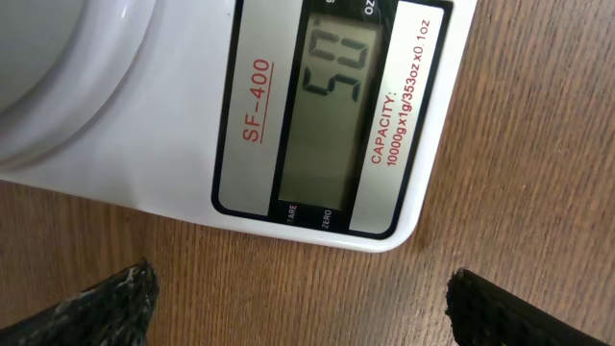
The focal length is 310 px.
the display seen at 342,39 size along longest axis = 0.05 metres.
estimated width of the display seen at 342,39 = 0.02 metres.
